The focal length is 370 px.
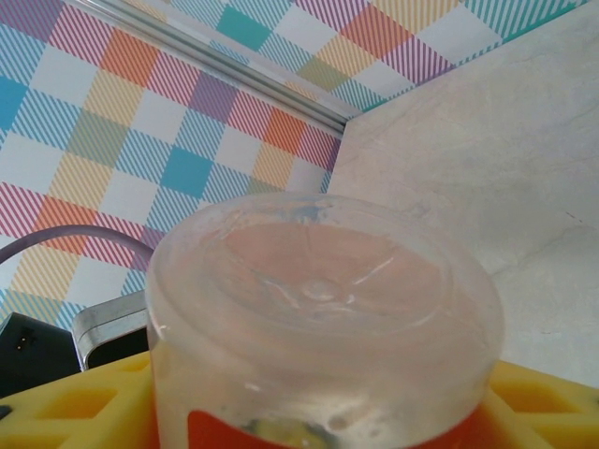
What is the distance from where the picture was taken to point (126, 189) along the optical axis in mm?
708

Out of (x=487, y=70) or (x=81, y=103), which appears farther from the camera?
(x=81, y=103)

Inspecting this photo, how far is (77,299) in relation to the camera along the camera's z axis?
66.9 cm

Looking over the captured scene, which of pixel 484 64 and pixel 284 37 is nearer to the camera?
pixel 484 64

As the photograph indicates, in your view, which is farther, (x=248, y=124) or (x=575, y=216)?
(x=248, y=124)

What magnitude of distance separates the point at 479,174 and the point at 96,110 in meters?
0.666

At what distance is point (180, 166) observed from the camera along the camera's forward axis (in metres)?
0.752

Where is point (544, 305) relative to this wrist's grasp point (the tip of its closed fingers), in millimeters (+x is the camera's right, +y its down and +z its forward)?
(236, 41, 254)

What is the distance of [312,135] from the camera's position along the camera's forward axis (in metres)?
0.887

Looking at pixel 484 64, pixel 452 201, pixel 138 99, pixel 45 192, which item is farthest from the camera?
pixel 138 99

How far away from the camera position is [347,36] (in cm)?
60.7

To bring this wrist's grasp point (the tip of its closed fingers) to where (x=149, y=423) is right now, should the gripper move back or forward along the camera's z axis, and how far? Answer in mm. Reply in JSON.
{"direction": "back", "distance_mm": 26}

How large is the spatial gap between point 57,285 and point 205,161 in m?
0.362

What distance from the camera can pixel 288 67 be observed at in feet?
2.462

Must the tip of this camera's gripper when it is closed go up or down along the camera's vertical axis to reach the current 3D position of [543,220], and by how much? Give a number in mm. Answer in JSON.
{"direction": "up", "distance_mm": 41}

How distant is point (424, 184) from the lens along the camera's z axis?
21.62 inches

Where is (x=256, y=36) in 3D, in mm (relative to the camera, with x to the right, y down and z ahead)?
(-71, -352, 681)

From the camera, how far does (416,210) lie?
54.6 cm

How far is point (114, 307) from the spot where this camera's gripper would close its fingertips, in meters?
0.087

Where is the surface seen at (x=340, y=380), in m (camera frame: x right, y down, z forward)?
(0.008, 0.027, 0.063)

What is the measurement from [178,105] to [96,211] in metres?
0.267

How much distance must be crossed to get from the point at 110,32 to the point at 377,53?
0.508 m

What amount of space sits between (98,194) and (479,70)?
2.213 feet

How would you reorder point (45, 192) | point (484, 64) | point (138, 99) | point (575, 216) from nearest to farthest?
1. point (575, 216)
2. point (484, 64)
3. point (45, 192)
4. point (138, 99)

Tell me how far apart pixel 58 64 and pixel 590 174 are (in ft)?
2.679

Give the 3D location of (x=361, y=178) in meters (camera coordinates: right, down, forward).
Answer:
(0.130, -0.093, 0.716)

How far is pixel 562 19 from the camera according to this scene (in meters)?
0.431
